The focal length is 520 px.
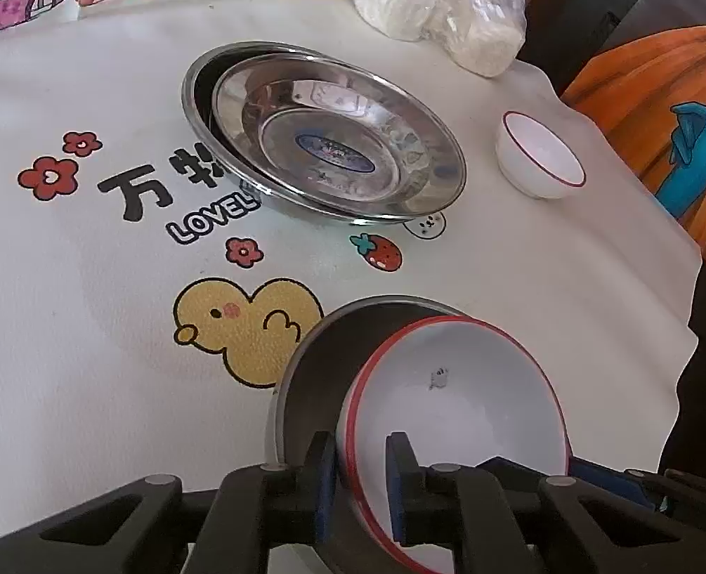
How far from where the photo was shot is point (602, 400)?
30.5 centimetres

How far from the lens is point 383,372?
16.2 cm

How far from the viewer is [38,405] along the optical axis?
0.538 feet

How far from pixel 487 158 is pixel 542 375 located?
29.0 centimetres

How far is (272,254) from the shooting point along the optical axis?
257 millimetres

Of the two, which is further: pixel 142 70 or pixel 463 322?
pixel 142 70

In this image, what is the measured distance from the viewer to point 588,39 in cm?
76.8

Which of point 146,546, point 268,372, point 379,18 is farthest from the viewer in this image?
point 379,18

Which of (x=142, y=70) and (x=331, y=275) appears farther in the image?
(x=142, y=70)

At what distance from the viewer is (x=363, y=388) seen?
0.147 metres

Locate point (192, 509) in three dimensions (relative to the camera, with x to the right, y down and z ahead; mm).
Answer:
(-29, 40, 86)

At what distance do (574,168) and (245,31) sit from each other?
298 mm

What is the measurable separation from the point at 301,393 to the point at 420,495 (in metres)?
0.065

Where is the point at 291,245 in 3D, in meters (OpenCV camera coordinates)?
(-0.032, -0.021, 0.267)

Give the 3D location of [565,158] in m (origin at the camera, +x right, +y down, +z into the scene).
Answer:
(0.187, -0.116, 0.430)

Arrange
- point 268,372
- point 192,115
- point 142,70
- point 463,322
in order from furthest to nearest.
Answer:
1. point 142,70
2. point 192,115
3. point 268,372
4. point 463,322

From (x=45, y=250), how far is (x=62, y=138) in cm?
7.7

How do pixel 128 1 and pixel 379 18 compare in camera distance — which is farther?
pixel 379 18

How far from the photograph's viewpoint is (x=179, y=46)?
33.0cm

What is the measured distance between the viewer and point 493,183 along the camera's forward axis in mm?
403

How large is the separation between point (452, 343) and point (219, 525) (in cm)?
11.9

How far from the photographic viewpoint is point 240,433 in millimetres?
195

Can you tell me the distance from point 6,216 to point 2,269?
0.030m
